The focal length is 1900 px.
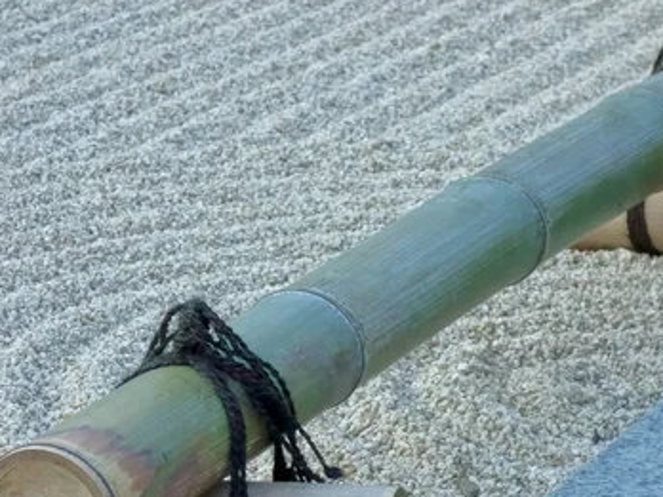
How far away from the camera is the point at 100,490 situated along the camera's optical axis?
2585 mm

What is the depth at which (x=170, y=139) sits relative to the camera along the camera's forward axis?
5.20m

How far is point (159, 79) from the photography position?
222 inches

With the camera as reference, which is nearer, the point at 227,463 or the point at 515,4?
the point at 227,463

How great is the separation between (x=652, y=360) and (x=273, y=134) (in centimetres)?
168

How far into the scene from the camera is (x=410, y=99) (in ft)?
18.1

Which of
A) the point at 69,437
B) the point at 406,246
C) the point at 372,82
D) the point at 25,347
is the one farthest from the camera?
the point at 372,82

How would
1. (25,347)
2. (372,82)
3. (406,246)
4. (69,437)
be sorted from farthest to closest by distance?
(372,82)
(25,347)
(406,246)
(69,437)

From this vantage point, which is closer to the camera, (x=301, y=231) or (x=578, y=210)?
(x=578, y=210)

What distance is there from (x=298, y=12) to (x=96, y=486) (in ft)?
12.6

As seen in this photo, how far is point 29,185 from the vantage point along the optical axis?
4.91 metres

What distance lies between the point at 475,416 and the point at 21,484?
46.1 inches

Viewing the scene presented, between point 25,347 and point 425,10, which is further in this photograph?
point 425,10

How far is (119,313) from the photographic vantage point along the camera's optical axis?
415 cm

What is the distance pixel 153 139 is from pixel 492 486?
213 cm

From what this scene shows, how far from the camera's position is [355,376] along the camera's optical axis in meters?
3.10

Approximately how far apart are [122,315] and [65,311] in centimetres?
13

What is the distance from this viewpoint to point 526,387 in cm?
375

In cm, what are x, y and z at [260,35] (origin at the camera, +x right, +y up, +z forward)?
(-23, 67, 601)

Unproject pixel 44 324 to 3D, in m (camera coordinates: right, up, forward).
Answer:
(-0.62, -0.16, 4.10)

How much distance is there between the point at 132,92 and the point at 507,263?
7.54ft

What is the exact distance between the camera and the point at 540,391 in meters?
3.73

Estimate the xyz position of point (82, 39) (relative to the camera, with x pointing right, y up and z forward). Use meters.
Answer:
(-0.78, 0.65, 5.96)
